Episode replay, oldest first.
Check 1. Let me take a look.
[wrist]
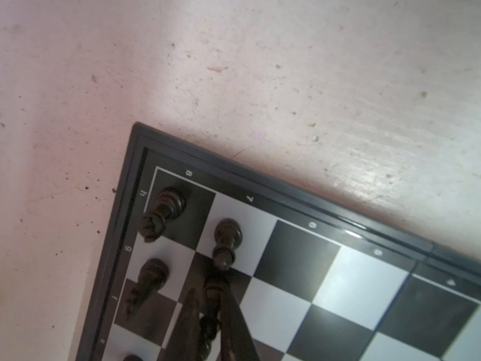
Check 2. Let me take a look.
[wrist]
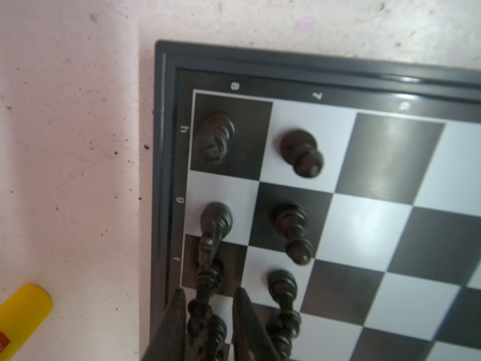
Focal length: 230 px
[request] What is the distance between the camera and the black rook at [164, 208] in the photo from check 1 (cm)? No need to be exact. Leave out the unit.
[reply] 9
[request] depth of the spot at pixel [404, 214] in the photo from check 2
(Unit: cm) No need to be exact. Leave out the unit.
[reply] 9
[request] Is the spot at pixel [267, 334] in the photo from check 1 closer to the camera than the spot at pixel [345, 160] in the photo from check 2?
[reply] no
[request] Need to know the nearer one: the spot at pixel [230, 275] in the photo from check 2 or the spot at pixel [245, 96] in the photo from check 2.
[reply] spot at pixel [245, 96] in the photo from check 2
